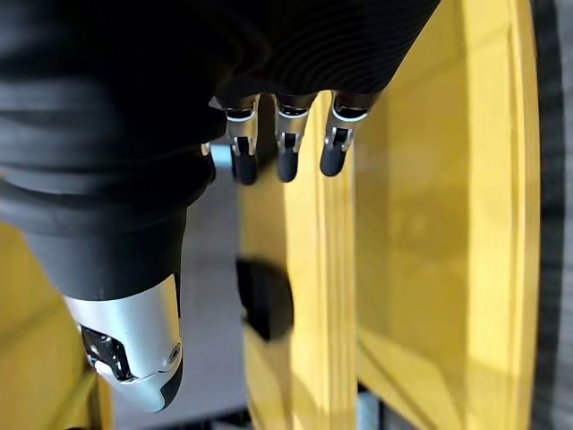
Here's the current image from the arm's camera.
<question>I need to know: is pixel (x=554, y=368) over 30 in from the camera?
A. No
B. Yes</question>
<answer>A</answer>
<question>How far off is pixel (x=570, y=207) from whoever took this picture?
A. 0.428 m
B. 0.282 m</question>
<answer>A</answer>
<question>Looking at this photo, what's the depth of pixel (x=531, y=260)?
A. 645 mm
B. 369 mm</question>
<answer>B</answer>
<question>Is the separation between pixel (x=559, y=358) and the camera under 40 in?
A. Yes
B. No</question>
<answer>A</answer>
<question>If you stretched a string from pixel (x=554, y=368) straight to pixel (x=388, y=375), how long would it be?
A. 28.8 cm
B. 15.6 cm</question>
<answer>A</answer>
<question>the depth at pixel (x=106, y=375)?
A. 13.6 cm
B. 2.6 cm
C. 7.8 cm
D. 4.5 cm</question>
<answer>C</answer>
